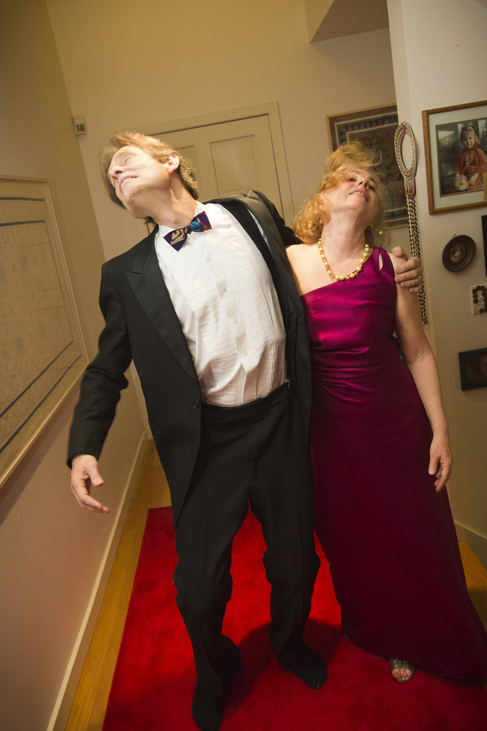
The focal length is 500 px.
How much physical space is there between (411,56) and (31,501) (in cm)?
211

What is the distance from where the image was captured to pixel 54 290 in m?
2.33

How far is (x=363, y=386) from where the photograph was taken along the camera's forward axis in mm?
1476

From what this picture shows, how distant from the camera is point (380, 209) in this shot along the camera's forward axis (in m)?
1.52

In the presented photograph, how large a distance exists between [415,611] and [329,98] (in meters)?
3.11

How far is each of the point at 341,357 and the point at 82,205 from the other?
2.46 metres

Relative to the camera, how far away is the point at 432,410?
1537 mm

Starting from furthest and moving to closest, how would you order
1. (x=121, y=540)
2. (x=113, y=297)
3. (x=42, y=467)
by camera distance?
(x=121, y=540) > (x=42, y=467) > (x=113, y=297)

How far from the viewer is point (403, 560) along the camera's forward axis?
159 centimetres

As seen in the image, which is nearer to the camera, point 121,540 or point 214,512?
point 214,512

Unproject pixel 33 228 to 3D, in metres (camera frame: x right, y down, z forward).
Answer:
(-0.92, -0.60, 2.18)

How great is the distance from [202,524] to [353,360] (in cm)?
65

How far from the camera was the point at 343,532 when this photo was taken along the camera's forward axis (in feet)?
5.36

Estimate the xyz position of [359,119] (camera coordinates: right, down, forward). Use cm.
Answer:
(79, -168, 336)

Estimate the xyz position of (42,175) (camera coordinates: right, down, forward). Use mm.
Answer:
(-1031, -975, 2551)

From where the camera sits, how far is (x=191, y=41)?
327 cm

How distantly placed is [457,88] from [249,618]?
87.3 inches

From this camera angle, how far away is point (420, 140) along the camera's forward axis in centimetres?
189

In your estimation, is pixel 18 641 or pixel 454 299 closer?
pixel 18 641

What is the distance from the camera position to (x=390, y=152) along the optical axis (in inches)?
134

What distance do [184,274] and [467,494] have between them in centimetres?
175

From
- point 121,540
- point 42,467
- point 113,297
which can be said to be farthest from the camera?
point 121,540

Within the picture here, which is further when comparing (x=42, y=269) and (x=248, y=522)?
(x=248, y=522)
